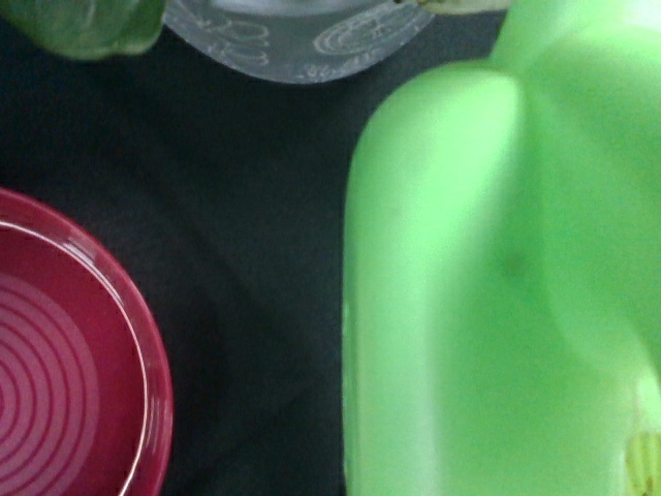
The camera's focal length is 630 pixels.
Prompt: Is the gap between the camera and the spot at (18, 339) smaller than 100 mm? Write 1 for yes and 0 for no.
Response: 0

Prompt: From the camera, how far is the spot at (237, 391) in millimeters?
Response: It's roughly 272 mm from the lens.

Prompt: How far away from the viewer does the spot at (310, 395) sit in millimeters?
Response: About 272 mm from the camera.

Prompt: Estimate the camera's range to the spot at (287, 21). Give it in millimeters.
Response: Maybe 157 mm.

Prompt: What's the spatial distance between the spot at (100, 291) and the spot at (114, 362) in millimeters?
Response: Approximately 30 mm.

